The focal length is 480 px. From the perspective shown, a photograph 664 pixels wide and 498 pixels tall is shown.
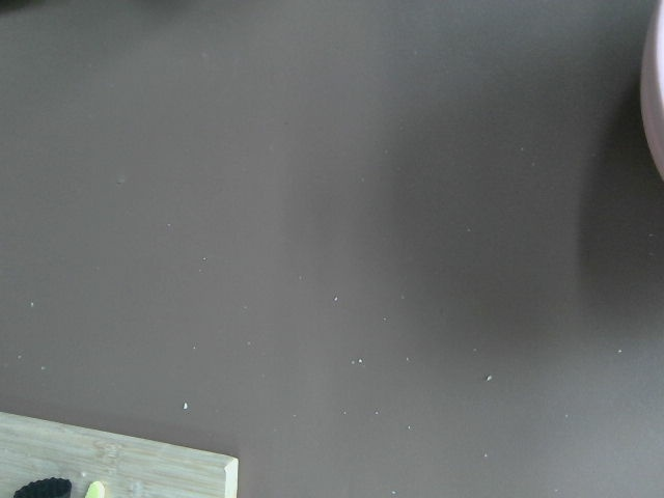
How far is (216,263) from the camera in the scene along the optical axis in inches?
12.47

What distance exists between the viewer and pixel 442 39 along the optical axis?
0.914 ft

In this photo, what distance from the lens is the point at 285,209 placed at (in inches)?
11.96

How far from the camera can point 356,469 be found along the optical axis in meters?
0.292

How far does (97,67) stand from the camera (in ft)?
1.120

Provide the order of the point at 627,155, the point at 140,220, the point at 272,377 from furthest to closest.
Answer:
the point at 140,220 → the point at 272,377 → the point at 627,155

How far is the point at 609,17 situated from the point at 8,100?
16.08 inches

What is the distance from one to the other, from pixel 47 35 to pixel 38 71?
0.087ft

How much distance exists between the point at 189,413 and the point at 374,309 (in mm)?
145

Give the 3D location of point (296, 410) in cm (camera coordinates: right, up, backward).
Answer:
(-2.3, -10.3, -30.2)

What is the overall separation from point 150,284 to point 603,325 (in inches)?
11.02

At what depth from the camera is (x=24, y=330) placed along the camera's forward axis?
1.172ft

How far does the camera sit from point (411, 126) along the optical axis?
0.283 m

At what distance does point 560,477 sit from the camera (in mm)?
262

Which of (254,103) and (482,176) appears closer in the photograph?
(482,176)

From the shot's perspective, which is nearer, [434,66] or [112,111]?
[434,66]

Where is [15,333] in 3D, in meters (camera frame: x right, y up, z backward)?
(-0.239, -0.065, -0.359)

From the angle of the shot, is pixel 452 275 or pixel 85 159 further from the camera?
pixel 85 159

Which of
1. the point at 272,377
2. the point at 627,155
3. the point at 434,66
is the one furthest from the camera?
the point at 272,377

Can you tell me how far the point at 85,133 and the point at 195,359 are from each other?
18.0 cm

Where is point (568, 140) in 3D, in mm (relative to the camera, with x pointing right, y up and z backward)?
(128, 58, -261)

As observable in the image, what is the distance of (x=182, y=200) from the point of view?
1.061ft

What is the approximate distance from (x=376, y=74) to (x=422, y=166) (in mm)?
63
